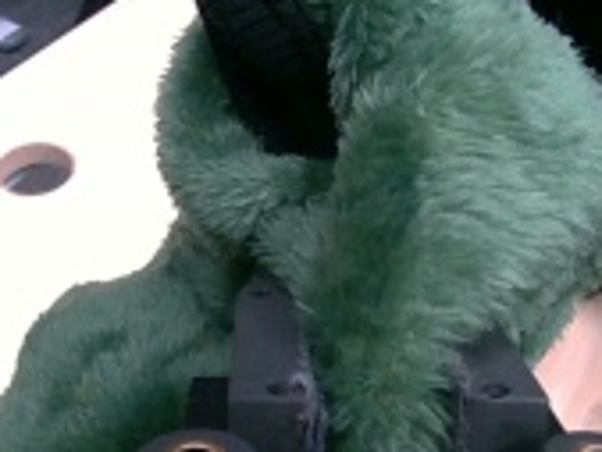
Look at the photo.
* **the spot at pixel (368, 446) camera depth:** 0.083 m
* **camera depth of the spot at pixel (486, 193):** 0.090 m
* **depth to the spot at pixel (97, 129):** 0.528 m
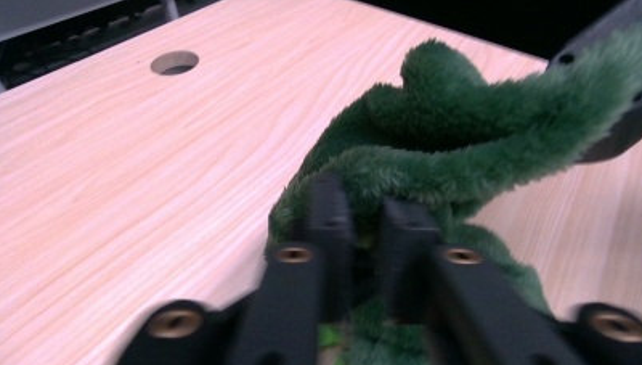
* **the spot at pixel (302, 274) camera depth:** 0.065 m
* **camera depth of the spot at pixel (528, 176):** 0.082 m
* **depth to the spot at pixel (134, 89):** 0.338 m
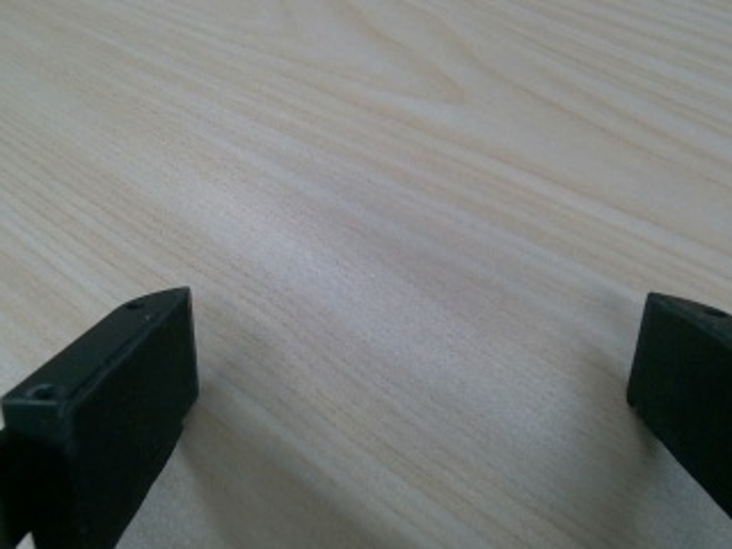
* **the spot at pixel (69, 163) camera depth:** 0.129 m
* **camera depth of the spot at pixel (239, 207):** 0.123 m
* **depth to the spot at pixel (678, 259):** 0.116 m
